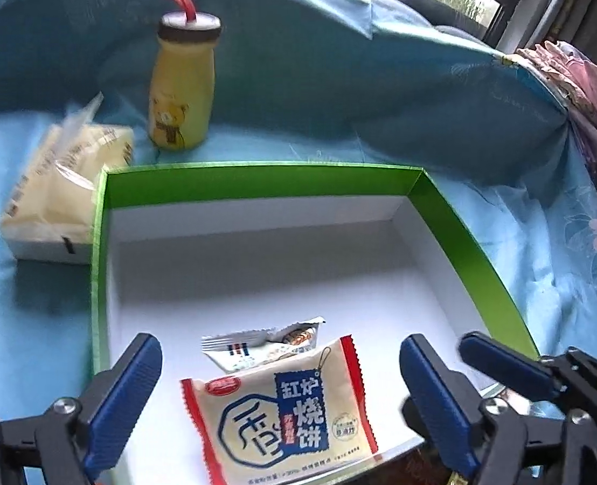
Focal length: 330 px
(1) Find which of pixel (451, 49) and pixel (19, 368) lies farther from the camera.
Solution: pixel (451, 49)
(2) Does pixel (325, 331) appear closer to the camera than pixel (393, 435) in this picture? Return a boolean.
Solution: False
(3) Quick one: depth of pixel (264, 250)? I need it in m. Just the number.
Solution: 0.270
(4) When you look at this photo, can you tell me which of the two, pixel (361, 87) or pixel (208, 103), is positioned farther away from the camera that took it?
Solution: pixel (361, 87)
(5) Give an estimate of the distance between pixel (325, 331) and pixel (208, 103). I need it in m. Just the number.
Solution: 0.254
